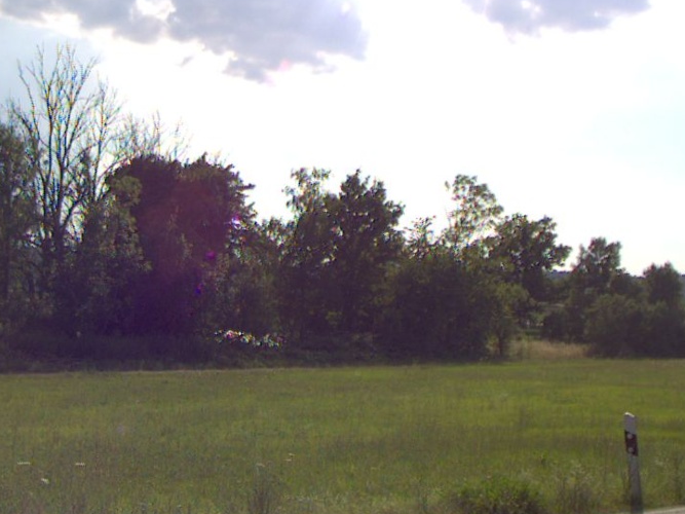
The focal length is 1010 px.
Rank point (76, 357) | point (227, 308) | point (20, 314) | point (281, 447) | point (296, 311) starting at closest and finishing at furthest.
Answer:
point (281, 447)
point (76, 357)
point (20, 314)
point (227, 308)
point (296, 311)

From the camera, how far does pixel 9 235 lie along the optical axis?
59618mm

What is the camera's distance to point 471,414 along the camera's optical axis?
2731 centimetres

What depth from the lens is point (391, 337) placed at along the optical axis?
69914 millimetres

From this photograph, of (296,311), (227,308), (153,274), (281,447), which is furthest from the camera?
(296,311)

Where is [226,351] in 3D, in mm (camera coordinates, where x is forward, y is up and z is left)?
(54328, -4830, 6273)

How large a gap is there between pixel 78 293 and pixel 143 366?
7781 mm

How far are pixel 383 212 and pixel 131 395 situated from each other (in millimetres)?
47807

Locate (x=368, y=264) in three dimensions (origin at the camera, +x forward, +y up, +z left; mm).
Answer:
(74728, -585, -1677)

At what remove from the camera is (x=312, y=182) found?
71860 mm

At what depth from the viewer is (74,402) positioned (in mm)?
27176

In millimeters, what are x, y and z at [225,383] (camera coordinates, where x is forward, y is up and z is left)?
(36031, -4348, 4196)

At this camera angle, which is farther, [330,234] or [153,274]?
[330,234]

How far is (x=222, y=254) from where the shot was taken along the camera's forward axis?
190 feet

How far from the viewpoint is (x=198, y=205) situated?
6062 cm

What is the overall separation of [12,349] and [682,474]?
36663 millimetres

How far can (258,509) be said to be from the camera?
9.00m

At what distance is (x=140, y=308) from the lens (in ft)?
187

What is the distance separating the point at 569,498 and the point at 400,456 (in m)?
6.06

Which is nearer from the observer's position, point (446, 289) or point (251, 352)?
point (251, 352)

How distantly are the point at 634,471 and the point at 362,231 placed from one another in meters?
62.1

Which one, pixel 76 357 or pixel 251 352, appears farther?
pixel 251 352

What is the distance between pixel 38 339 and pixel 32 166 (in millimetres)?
18540
